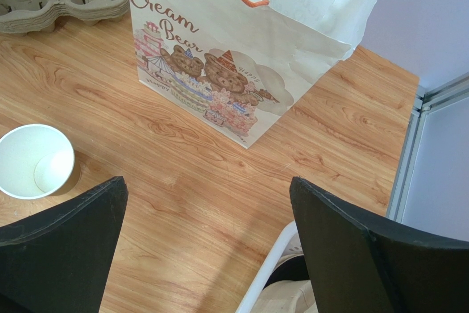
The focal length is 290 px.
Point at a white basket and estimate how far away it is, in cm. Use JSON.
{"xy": [288, 244], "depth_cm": 34.4}
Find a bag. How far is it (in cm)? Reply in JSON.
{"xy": [238, 50], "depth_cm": 27.7}
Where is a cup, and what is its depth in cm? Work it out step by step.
Location: (32, 158)
Edges: (24, 125), (39, 198)
Size in the image = √((39 - 24)² + (198 - 125)²) = 75 px
Physical size ≈ 9.5 cm
Depth = focal length · physical size / size in the image = 290 · 9.5 / 75 = 36.7 cm
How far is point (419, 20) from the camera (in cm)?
48.0
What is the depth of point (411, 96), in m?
0.559
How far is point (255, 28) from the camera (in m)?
0.239
